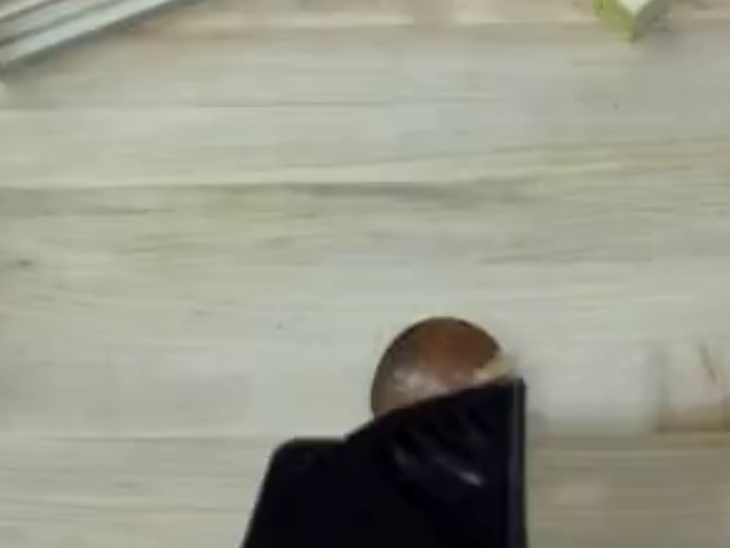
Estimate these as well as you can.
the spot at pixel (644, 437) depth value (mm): 444
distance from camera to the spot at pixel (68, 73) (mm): 567
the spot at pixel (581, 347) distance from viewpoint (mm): 463
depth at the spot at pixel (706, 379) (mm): 444
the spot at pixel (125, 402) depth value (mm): 508
